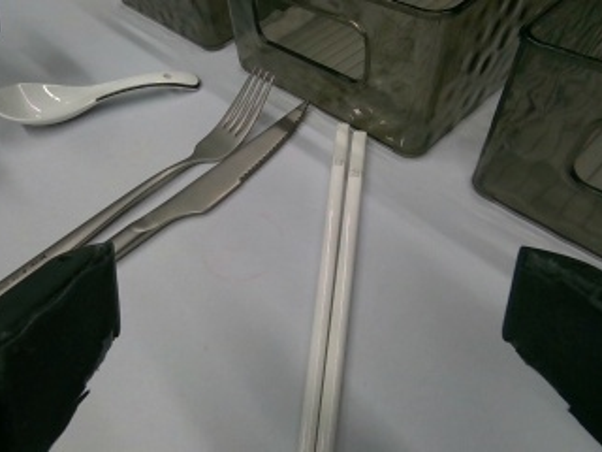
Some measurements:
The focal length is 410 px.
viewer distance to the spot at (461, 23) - 16.6 cm
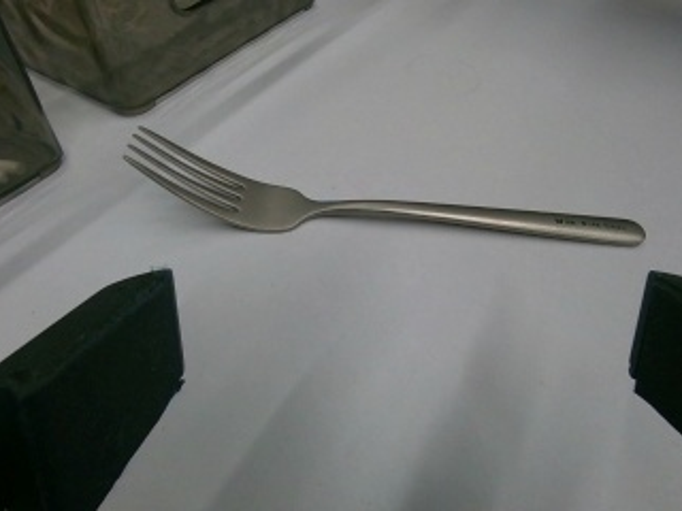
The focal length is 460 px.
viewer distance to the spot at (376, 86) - 23.7 cm
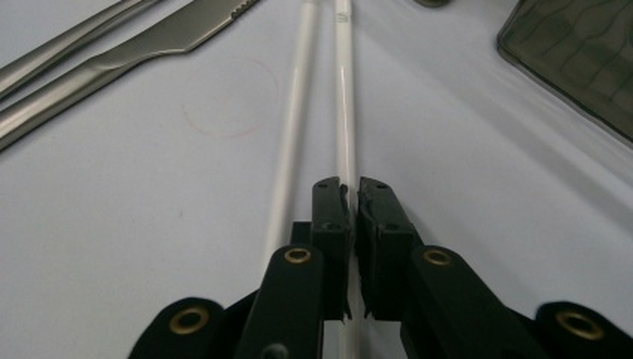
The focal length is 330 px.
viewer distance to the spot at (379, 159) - 11.9 cm
